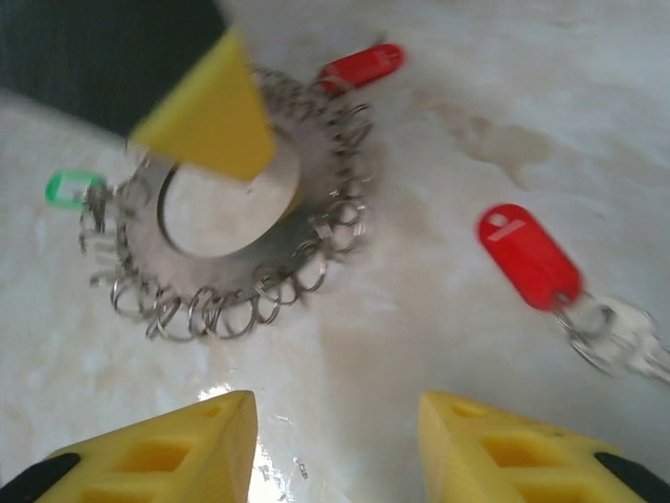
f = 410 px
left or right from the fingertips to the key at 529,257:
Right.
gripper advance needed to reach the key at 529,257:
71 millimetres.
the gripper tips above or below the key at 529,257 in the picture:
Below.
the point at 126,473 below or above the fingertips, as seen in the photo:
Below.
